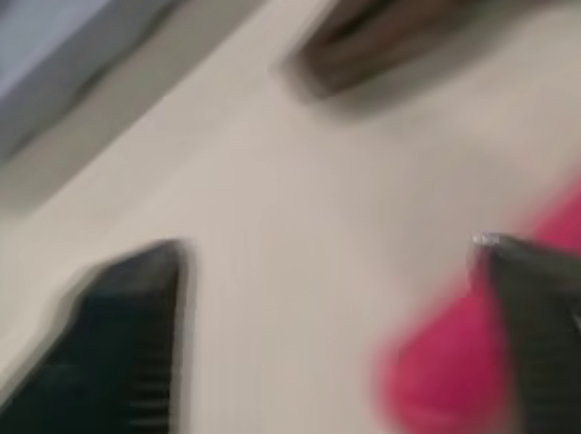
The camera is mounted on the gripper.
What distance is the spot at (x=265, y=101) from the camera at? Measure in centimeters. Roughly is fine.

Approximately 20 cm.

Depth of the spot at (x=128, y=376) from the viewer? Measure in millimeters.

I'd estimate 72 mm.

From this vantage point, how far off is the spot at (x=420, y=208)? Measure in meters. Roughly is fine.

0.17 m.

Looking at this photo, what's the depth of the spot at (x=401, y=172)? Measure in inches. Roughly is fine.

Depth: 7 in.

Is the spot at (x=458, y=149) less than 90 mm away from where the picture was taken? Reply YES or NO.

NO.

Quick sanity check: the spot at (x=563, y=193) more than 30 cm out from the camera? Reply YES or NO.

NO.

